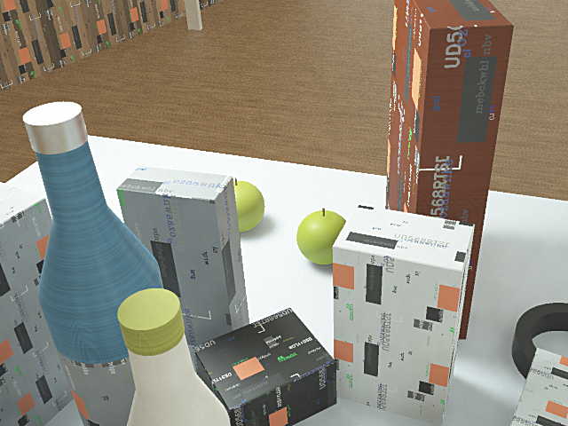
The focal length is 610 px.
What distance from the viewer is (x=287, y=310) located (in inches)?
21.67

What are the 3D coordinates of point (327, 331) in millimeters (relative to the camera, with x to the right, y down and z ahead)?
(43, 117, 599)

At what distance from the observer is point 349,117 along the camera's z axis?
252.8 centimetres

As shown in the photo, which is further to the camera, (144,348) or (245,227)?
(245,227)

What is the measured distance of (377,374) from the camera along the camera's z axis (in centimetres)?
49.6

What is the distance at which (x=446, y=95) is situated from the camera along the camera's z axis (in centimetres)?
44.5

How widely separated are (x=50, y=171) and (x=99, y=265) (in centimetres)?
6.2

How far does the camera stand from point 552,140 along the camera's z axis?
2.262m

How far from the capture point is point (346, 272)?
451 mm

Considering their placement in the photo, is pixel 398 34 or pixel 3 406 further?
pixel 398 34

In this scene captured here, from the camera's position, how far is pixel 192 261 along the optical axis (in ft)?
1.738

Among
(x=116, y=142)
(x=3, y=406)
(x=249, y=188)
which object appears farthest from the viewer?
(x=116, y=142)

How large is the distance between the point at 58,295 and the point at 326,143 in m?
2.032

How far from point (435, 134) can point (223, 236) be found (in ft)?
0.626

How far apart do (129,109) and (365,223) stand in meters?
2.429

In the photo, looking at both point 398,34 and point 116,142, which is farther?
point 116,142

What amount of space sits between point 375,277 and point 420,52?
0.172 meters

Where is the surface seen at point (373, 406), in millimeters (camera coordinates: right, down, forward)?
(76, 166, 520)

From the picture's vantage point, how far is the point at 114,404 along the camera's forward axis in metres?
0.397

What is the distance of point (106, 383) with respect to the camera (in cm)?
38.7

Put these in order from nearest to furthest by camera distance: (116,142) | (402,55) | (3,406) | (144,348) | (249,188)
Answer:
(144,348), (3,406), (402,55), (249,188), (116,142)

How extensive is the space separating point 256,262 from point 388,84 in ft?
7.422

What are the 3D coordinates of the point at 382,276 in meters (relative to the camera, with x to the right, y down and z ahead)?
(0.071, 0.046, 0.440)
